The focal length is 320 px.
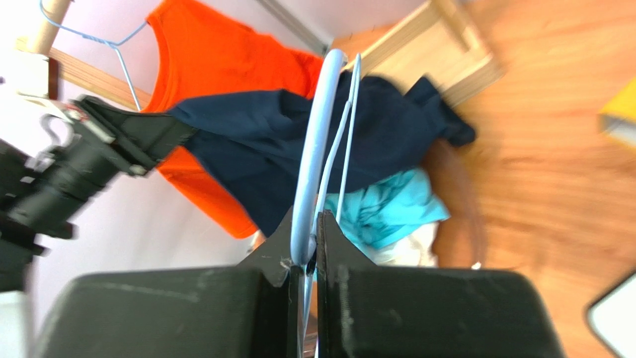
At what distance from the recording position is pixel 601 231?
1.262 ft

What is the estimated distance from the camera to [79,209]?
34.6cm

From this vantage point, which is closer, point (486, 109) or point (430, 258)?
point (430, 258)

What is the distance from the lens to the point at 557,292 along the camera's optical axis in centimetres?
39.4

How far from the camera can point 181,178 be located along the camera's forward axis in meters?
0.552

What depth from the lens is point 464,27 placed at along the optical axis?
0.564 meters

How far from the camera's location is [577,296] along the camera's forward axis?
0.379 m

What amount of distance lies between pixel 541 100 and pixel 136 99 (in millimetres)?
703

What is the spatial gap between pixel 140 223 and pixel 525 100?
2.730ft

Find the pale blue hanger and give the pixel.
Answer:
(317,141)

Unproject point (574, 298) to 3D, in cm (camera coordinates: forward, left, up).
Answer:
(38.1, -31.4, -14.4)

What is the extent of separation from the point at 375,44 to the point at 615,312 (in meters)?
0.626

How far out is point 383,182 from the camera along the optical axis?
1.719 ft

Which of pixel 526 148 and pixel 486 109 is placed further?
pixel 486 109

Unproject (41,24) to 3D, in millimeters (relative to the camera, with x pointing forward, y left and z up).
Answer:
(474, 407, 230)

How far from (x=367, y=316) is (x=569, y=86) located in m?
0.590

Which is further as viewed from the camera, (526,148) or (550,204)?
(526,148)

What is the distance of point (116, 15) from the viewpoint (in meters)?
0.672
